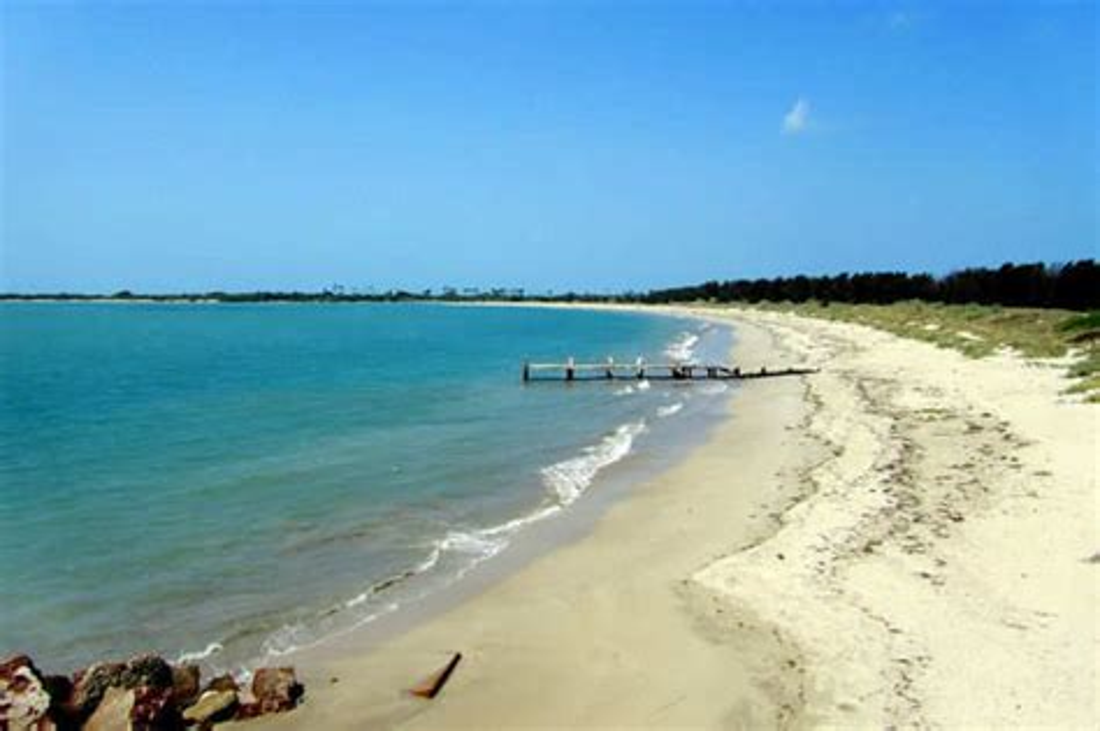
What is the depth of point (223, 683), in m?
7.79
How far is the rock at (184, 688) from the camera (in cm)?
763.7
